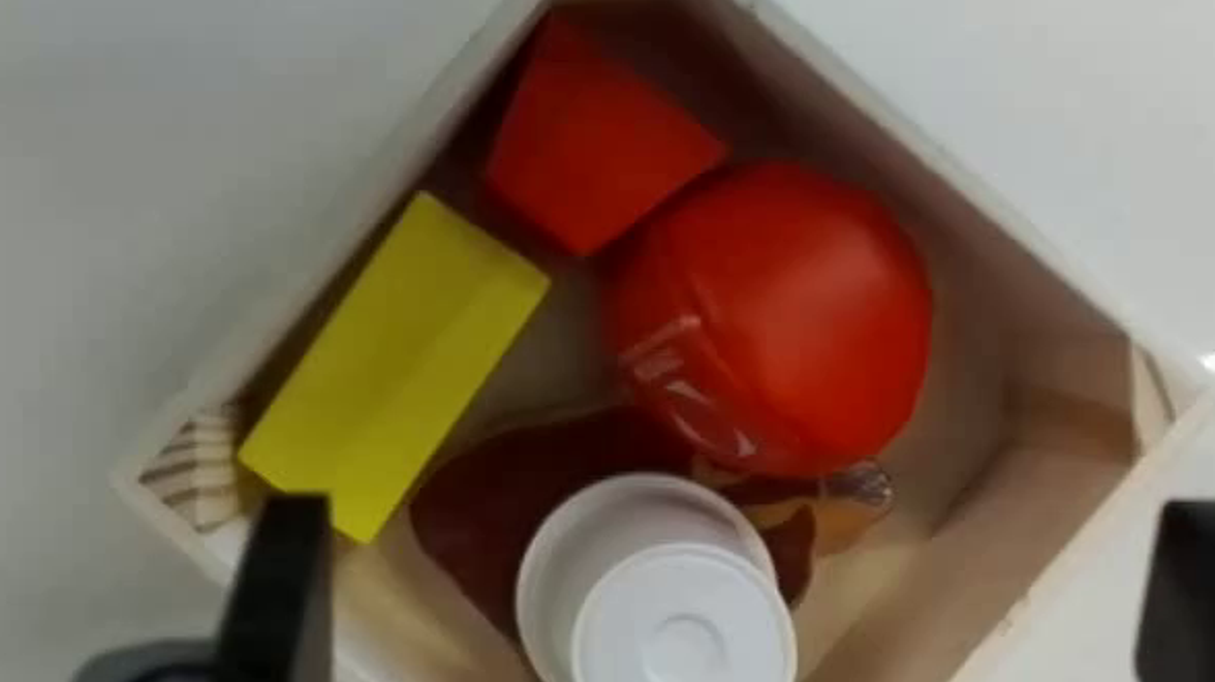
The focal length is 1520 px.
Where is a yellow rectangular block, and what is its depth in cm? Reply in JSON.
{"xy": [403, 354], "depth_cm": 27.5}
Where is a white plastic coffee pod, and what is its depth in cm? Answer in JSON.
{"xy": [684, 639], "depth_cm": 24.7}
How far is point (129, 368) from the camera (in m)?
0.31
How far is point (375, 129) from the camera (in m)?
0.31
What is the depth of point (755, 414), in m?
0.26
